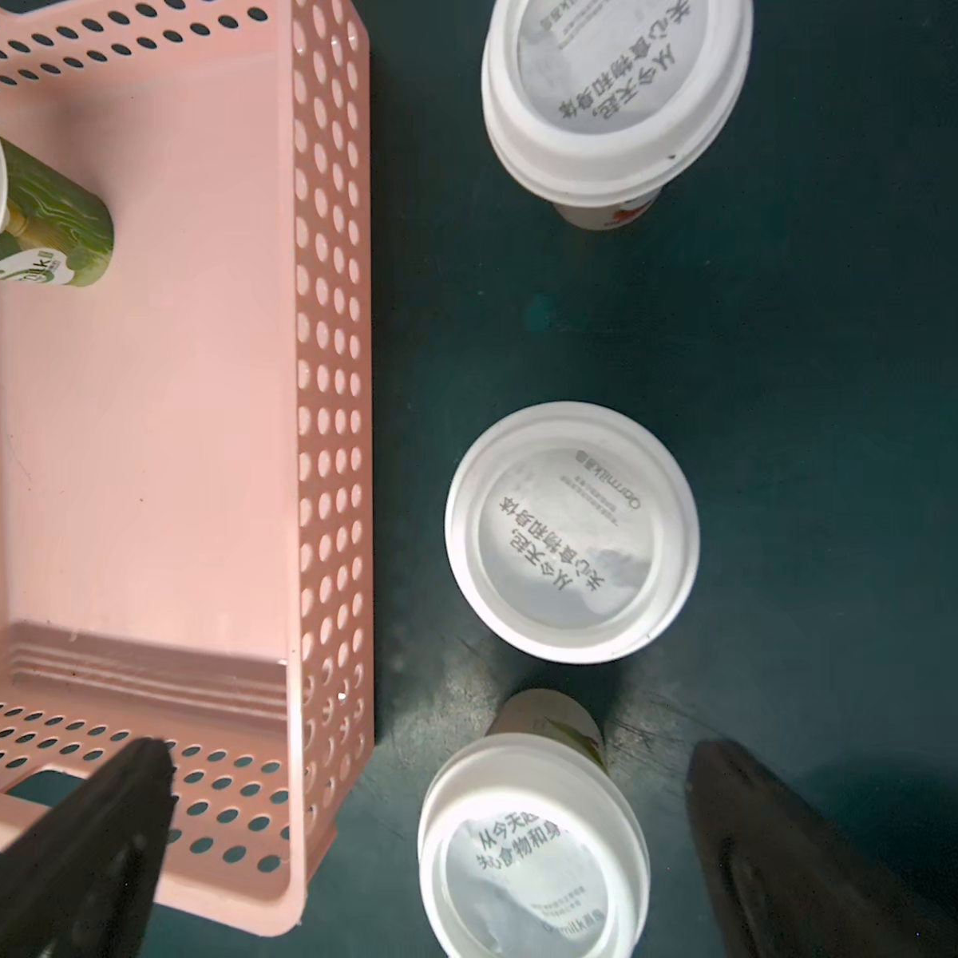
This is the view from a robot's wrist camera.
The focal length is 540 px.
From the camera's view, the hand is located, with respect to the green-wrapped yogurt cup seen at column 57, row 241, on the right.
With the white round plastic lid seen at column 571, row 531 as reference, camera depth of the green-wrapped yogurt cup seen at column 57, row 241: farther.
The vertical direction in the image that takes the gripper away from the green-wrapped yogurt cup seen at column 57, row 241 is down.
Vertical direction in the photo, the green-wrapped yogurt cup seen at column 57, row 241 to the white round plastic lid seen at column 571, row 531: down.
